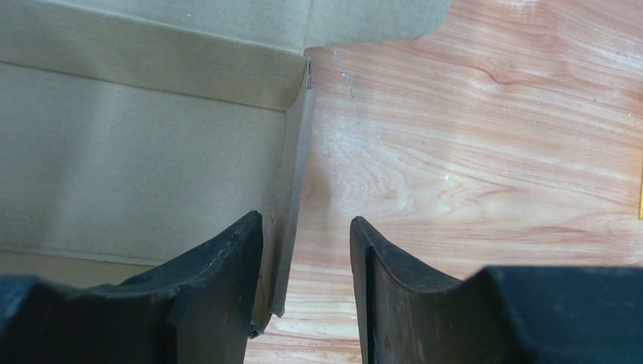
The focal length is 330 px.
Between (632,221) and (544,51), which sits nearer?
(544,51)

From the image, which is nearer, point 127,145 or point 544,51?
point 127,145

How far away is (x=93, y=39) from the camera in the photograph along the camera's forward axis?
0.143 m

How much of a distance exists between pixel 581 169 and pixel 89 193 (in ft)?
0.957

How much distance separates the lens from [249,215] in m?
0.138

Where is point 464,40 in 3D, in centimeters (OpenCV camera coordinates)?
(8.1, -7.7, 17.9)

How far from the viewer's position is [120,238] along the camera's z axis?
16.9 centimetres

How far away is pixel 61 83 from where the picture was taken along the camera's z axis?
0.158m

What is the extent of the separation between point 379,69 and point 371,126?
31 millimetres

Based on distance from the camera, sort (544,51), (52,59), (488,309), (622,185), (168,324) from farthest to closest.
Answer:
(622,185), (544,51), (52,59), (168,324), (488,309)

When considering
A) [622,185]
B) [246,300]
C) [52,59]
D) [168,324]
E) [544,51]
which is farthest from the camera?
[622,185]

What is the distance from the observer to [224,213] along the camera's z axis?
0.175 metres

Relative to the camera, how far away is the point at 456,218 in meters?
0.205

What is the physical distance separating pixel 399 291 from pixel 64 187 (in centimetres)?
17.8

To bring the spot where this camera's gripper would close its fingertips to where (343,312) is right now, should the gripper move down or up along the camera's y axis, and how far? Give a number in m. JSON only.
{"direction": "down", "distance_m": 0.068}

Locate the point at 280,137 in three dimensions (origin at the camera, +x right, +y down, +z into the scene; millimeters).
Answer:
(-20, -23, 175)

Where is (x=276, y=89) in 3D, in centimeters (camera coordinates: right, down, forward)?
(-2.1, -4.5, 16.2)

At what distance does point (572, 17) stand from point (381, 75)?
0.116 metres

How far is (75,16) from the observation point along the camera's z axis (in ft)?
0.444

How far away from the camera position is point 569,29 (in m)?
0.185

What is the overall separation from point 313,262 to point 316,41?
0.126 meters

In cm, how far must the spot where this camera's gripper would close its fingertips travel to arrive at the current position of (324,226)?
4.7

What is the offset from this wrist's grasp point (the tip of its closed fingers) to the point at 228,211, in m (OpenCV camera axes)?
(-0.042, -0.001, 0.026)

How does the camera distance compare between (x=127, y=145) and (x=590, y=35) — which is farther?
(x=590, y=35)

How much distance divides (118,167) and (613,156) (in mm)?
298

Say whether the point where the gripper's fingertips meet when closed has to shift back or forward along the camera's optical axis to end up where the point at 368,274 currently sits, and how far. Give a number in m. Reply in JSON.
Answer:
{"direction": "back", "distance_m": 0.062}

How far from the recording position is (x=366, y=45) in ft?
0.566
